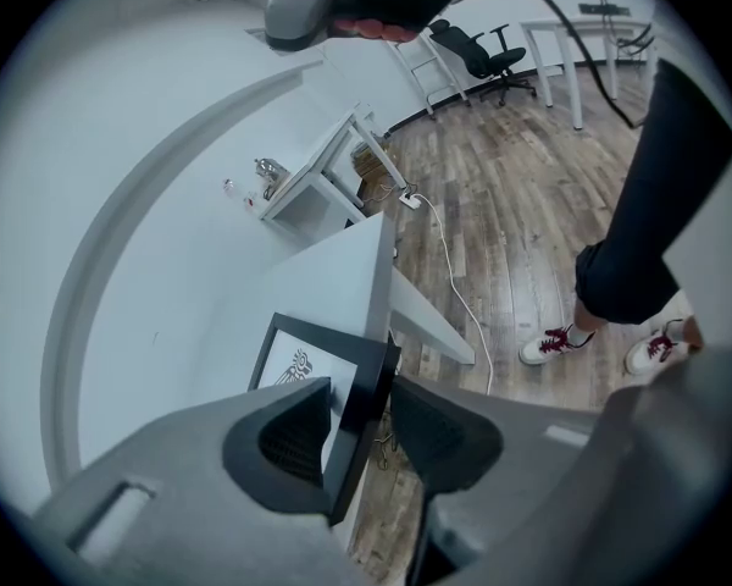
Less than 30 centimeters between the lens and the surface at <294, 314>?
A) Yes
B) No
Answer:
A)
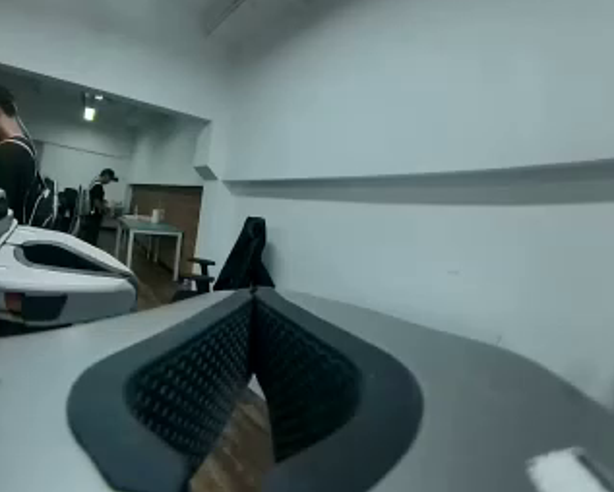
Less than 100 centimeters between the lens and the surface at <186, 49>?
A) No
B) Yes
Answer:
A)
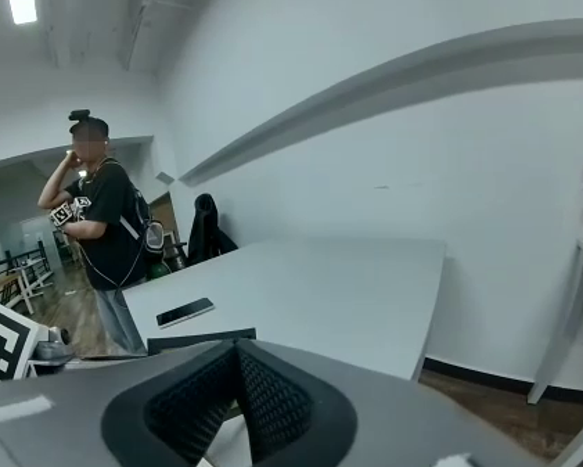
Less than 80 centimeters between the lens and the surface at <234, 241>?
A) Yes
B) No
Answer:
B)
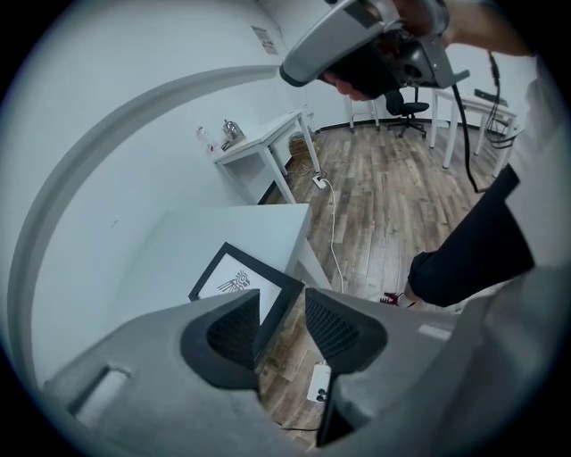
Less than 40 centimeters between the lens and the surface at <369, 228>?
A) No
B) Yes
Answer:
A)
